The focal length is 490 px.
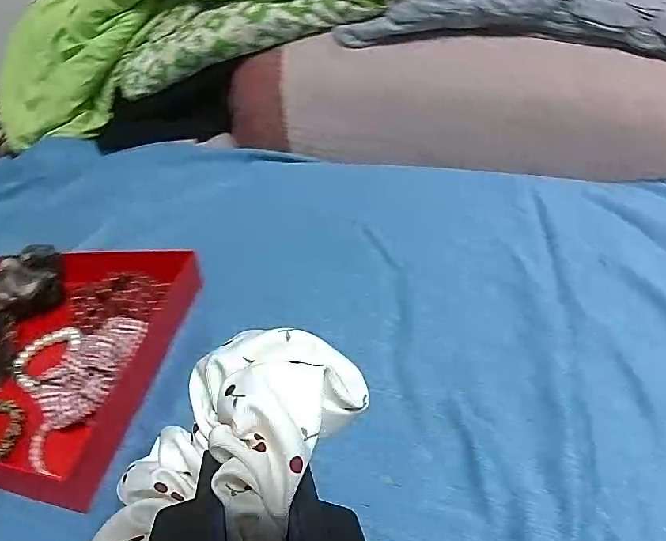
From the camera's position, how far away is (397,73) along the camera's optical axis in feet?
2.036

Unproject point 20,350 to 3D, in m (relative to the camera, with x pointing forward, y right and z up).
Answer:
(0.333, -0.253, -0.060)

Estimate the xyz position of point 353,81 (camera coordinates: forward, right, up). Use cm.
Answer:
(63.5, 3.6, 25.9)

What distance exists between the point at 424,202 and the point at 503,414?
0.292 m

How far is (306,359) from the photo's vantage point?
0.121 m

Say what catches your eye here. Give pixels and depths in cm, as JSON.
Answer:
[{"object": "pink bolster", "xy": [478, 108], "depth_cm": 60.7}, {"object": "blue bedsheet", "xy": [493, 346], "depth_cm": 33.6}]

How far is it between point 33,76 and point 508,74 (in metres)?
0.781

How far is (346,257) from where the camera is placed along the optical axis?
44.1 centimetres

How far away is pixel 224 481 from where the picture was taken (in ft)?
0.305

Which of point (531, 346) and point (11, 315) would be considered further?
point (11, 315)

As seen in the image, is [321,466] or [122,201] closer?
[321,466]

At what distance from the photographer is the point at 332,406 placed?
0.117 meters

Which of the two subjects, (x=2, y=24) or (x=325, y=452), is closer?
(x=325, y=452)

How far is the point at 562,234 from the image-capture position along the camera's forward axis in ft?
1.507

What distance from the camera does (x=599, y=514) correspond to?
0.709 ft

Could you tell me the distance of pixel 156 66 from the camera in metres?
0.691

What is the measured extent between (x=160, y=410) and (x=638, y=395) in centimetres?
33.2

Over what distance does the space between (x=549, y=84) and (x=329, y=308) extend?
1.504ft
